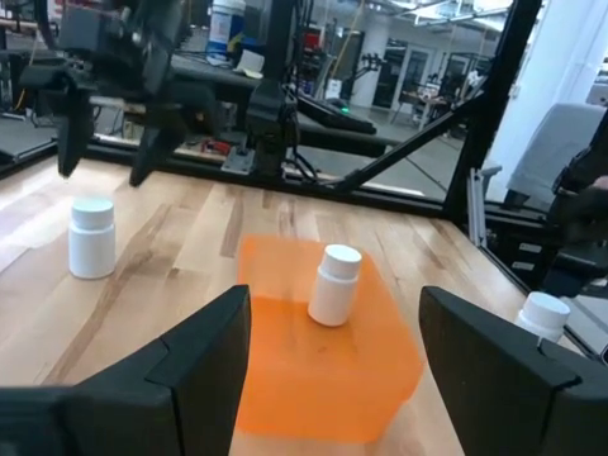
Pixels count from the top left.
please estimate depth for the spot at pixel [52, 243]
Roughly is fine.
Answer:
I'd say 43 centimetres.
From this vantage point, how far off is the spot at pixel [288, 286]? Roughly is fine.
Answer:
Approximately 42 centimetres.
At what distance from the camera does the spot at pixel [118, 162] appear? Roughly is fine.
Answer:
Around 70 centimetres.
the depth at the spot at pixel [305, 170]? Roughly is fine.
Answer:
78 centimetres or so.
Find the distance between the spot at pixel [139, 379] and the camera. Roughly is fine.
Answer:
Estimated at 6 centimetres.
